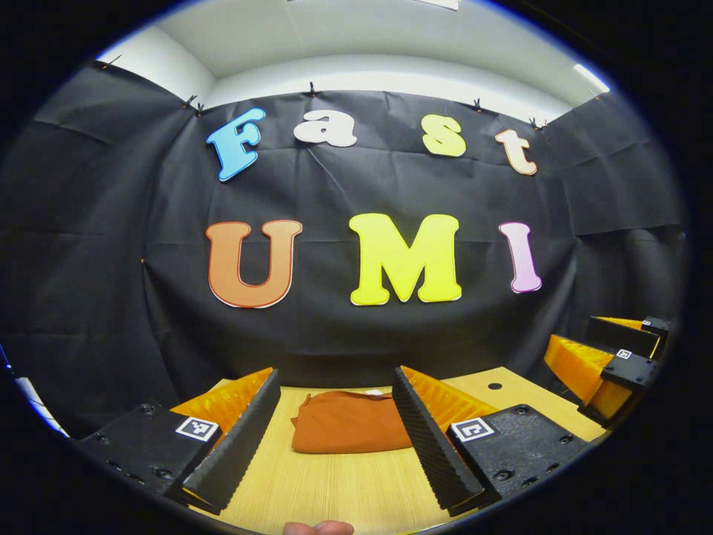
Operator: Depth estimate for pixel (218, 312), please. Roughly is fine.
Robot: Close to 0.54 m.
Operator: How far from the camera would you say pixel (454, 284) is? Roughly is fine.
Robot: Maybe 0.58 m.
Operator: How far does pixel (224, 369) lie from the point of view of this shot? Roughly is fine.
Robot: I'd say 0.56 m.
Operator: What is the depth value of pixel (427, 345)? Roughly is fine.
Robot: 0.57 m, roughly.
Operator: what is distance between pixel (454, 284) and pixel (394, 340)
Roughly is fine.
Robot: I'd say 0.22 m.
